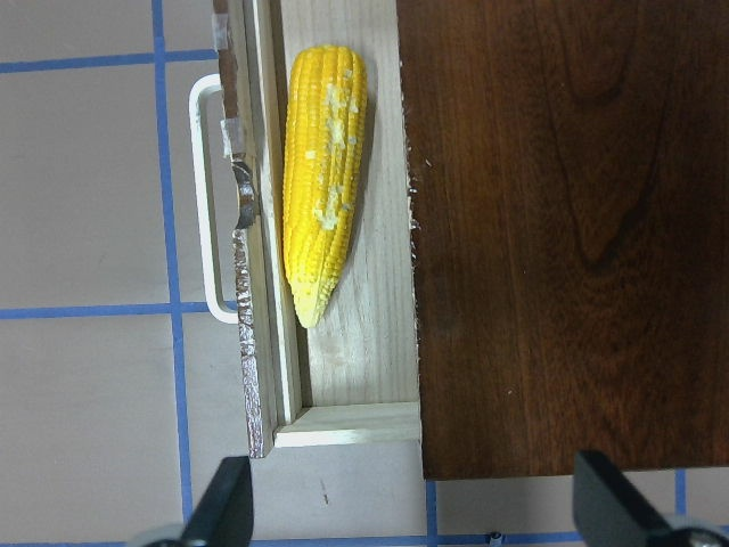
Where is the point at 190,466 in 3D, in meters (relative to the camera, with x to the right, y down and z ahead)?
(-0.180, 0.195, 0.529)

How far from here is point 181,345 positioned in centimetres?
52.1

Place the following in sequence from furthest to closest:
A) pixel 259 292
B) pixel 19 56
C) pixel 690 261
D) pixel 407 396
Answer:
pixel 19 56, pixel 407 396, pixel 259 292, pixel 690 261

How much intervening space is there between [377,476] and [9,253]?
1.399ft

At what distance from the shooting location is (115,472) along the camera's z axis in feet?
1.745

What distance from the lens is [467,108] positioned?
29.6cm

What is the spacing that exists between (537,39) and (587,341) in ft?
0.555

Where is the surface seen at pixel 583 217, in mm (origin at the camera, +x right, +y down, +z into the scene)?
(120, -31, 295)

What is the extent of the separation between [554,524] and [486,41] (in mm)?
455

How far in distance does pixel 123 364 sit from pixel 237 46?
1.148ft

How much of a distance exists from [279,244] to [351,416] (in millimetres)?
130

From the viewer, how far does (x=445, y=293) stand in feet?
1.003

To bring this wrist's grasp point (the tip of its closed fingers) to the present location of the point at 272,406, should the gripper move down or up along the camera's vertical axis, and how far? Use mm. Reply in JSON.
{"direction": "down", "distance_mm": 29}

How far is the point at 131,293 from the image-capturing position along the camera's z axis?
518 millimetres

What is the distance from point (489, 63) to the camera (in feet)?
0.957

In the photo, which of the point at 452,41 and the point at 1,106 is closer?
the point at 452,41

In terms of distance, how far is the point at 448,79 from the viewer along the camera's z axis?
0.970 ft

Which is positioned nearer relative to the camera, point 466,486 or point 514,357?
point 514,357

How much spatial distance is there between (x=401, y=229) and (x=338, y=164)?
0.215 feet

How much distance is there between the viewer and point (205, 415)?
52.5 centimetres

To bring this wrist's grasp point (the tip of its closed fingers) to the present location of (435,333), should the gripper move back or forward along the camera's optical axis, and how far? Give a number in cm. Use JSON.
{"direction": "forward", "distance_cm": 15.1}

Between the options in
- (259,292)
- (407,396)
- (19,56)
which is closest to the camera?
(259,292)

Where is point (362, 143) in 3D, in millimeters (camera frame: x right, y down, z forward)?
(-5, -88, 359)

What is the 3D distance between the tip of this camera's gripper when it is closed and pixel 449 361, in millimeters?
156

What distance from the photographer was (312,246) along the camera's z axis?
1.124ft

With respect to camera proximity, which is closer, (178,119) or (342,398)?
(342,398)

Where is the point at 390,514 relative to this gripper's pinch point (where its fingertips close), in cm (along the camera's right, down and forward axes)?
(0.9, 18.3, 36.5)
